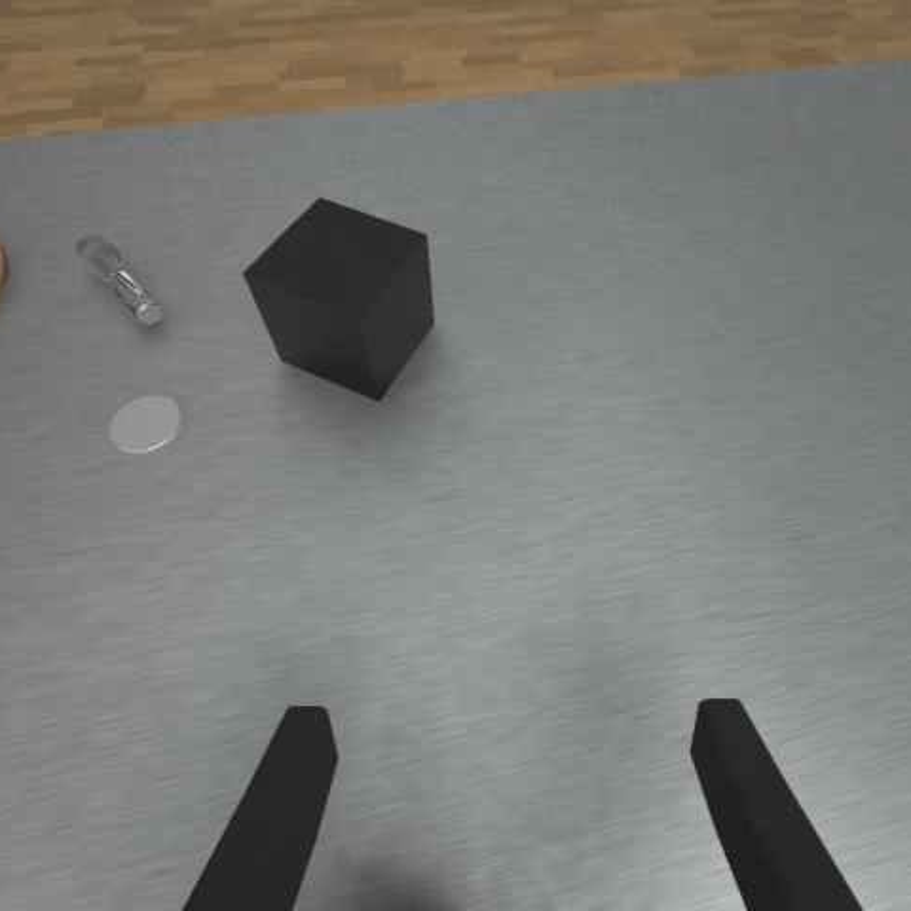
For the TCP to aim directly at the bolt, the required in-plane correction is 16.4cm left and 7.5cm up.
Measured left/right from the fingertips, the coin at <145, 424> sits 13.7cm left.
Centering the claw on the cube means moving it 5.5cm left and 7.8cm up.
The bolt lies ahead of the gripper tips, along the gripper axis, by 16.0cm.
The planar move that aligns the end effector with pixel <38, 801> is 13.0cm left and 3.8cm down.
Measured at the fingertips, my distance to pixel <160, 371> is 19.9cm.
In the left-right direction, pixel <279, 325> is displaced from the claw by 8.5cm left.
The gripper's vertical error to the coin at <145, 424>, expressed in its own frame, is 3.0cm up.
